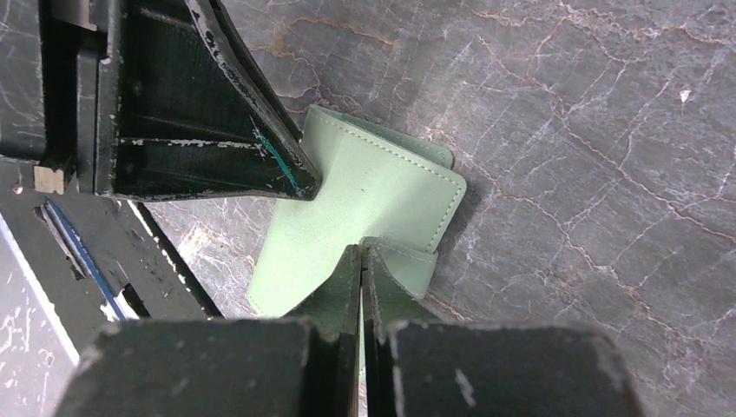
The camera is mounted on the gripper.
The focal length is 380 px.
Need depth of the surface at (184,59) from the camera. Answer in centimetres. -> 11.9
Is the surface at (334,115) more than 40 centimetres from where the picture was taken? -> Nope.
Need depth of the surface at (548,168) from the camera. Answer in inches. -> 5.9
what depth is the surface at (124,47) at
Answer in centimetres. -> 10.2
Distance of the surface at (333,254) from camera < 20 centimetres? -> Yep.
